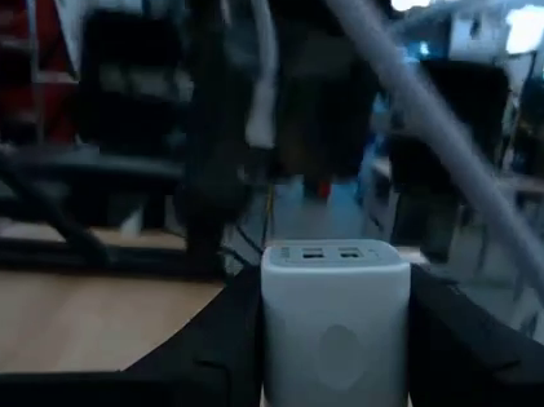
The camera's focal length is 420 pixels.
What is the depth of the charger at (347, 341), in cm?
8.3
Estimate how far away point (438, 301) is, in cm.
8.0
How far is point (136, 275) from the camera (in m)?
0.587
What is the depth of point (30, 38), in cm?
187.2
